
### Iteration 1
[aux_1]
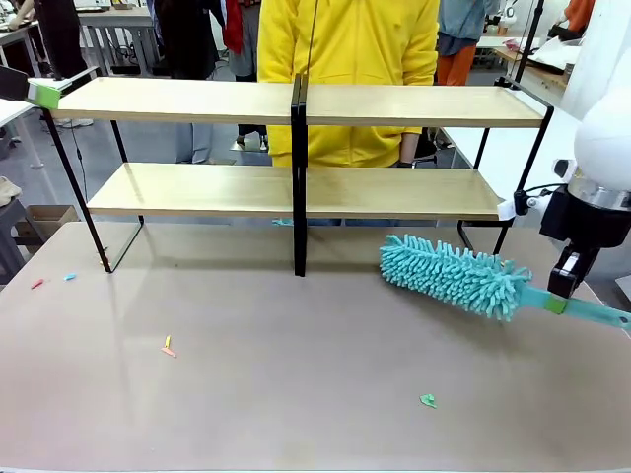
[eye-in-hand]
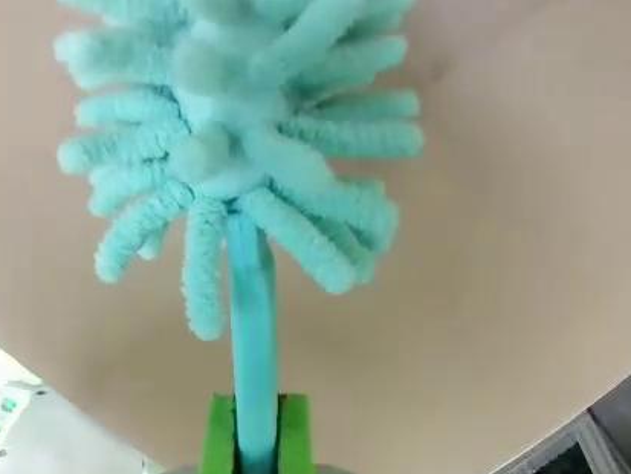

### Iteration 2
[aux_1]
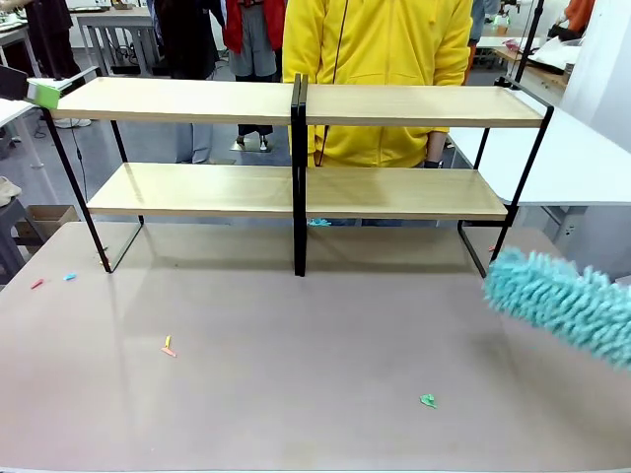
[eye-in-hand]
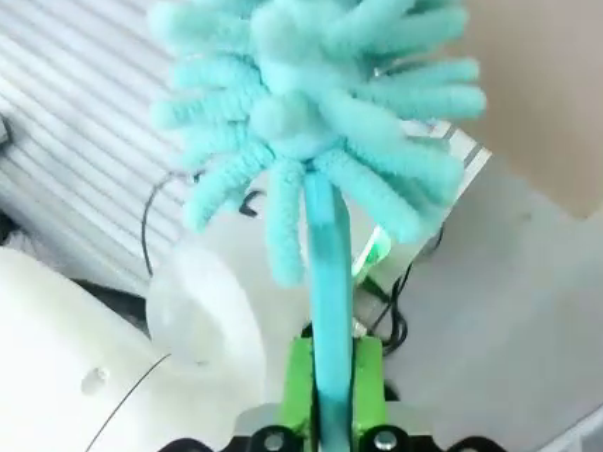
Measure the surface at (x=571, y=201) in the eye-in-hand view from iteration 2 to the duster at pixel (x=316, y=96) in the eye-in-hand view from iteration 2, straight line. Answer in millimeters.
Somewhere around 285 millimeters.
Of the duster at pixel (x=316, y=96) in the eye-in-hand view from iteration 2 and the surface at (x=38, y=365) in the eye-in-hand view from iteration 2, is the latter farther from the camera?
Yes.
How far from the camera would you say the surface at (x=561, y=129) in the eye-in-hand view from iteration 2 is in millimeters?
298 millimeters or so.
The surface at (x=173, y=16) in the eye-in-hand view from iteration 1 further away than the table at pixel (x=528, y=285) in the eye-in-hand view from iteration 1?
No.
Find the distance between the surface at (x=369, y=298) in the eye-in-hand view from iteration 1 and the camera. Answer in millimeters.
The camera is 286 millimeters from the surface at (x=369, y=298) in the eye-in-hand view from iteration 1.
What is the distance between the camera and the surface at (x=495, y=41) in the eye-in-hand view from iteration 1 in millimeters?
Estimated at 231 millimeters.
